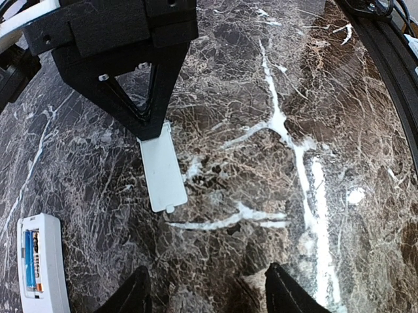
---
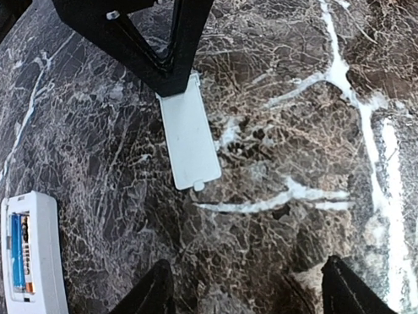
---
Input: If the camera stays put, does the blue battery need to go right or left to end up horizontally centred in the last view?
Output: right
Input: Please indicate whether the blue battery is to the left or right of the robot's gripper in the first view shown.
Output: left
